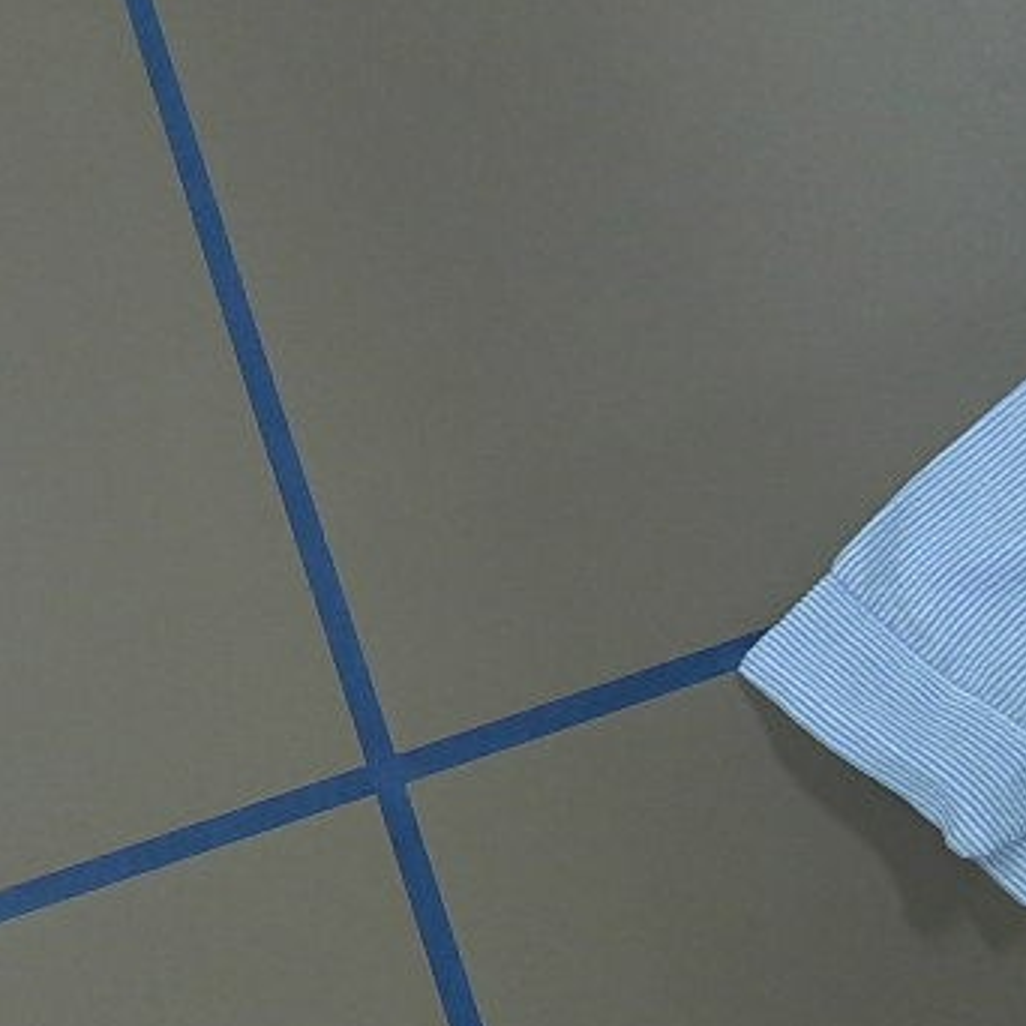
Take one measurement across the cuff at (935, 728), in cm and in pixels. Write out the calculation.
True size ~ 3.9 cm
Edges: (889, 785), (967, 690)
Apparent size = sqrt((967 - 889)**2 + (785 - 690)**2) = 123 px
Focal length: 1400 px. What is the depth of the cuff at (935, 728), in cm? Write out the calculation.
Distance from the camera = focal length * true size / apparent size = 1400 * 3.9 / 123 = 44.4 cm
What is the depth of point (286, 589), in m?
0.47
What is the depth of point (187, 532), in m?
0.48
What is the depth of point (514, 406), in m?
0.48
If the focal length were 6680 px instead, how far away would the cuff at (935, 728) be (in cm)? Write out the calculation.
Distance from the camera = focal length * true size / apparent size = 6680 * 3.9 / 123 = 211.8 cm
